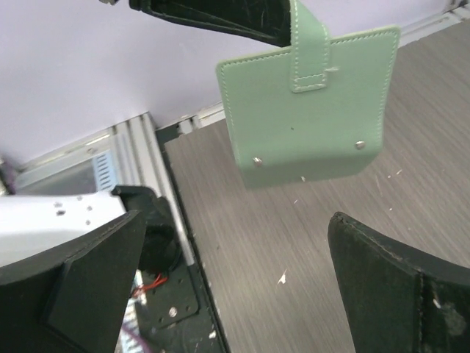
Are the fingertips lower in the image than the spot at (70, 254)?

no

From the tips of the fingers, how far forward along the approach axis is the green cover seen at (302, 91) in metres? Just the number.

0.080

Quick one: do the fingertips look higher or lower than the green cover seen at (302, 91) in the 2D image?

lower

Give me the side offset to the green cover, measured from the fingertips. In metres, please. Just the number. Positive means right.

0.041

